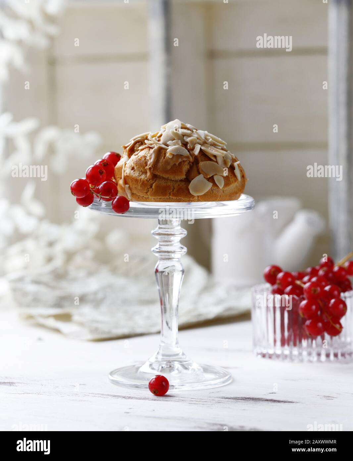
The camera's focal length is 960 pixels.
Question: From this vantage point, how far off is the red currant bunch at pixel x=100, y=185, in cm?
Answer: Close to 50.6 cm.

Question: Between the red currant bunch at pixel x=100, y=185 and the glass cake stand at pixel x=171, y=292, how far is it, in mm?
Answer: Straight line: 73 mm.

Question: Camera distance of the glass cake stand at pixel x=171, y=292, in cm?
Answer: I'd say 53.2 cm.

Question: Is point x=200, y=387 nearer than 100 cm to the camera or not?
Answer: yes

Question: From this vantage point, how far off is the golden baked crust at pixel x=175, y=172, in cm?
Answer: It's roughly 49.4 cm from the lens.

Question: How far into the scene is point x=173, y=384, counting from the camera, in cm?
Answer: I'd estimate 52.6 cm.

